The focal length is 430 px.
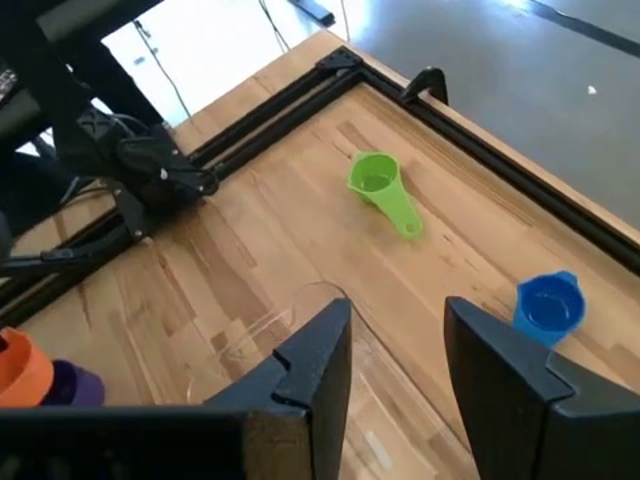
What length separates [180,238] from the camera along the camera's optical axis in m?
0.648

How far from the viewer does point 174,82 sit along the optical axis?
7.804 feet

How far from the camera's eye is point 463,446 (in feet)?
1.290

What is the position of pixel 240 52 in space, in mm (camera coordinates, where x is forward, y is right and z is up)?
(2366, -420, 1006)

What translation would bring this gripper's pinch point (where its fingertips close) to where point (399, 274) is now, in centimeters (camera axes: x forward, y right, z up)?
(39.8, 7.4, -2.1)

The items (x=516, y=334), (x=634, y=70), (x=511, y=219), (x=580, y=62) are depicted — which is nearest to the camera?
(x=516, y=334)

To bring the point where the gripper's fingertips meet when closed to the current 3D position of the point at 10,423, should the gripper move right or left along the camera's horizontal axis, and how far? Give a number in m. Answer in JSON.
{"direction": "left", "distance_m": 0.046}

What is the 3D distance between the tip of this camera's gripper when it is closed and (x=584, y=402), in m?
0.054

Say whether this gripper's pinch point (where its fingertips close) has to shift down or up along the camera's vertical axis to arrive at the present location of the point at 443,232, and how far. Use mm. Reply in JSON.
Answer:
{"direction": "up", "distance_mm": 28}

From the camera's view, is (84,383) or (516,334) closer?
(516,334)

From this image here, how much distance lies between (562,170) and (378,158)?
3.919 ft

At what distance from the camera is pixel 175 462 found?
0.036 m

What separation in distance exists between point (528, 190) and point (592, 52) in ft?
5.405

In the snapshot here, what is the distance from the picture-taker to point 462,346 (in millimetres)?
88

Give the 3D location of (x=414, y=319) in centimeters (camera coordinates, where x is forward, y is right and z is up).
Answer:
(47.2, 10.5, -8.8)

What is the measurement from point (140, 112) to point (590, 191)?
1.367 meters

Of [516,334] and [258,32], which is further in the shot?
[258,32]

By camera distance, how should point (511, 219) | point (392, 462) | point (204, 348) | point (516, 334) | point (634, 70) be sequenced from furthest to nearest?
point (634, 70), point (204, 348), point (511, 219), point (392, 462), point (516, 334)

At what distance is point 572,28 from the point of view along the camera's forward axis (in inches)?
70.37

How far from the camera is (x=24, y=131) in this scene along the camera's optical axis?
0.855m

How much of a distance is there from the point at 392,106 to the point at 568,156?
1140 millimetres

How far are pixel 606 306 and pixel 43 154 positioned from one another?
1394 mm

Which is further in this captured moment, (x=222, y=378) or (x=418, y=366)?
(x=222, y=378)

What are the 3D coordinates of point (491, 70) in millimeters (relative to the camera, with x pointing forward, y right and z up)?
(1820, 750, 743)

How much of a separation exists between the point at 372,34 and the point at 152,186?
1923mm

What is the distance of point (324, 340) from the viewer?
0.258ft

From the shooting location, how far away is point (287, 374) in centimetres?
6.7
